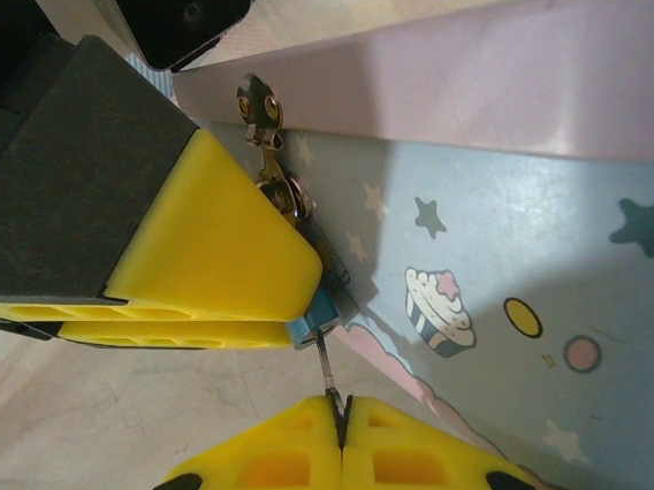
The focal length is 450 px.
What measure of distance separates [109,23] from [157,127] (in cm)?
7.4

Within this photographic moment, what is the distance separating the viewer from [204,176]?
0.292 feet

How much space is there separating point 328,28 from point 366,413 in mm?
468

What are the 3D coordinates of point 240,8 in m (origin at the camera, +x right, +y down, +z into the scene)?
(-0.029, -0.078, 0.150)

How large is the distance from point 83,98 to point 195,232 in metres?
0.03

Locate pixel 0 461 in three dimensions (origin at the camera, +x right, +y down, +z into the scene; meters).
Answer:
(-0.250, 0.167, 0.345)

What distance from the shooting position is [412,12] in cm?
37.8

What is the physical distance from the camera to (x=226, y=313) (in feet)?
0.29

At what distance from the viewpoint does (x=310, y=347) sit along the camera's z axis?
22.5 centimetres

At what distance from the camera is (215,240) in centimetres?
8.9

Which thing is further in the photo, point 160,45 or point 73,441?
point 73,441

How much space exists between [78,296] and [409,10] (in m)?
0.39

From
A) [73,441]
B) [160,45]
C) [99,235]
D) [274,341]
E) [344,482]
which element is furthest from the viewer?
[73,441]

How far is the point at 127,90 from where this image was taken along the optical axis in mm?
89

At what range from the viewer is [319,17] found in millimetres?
510

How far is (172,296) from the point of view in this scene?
0.08m
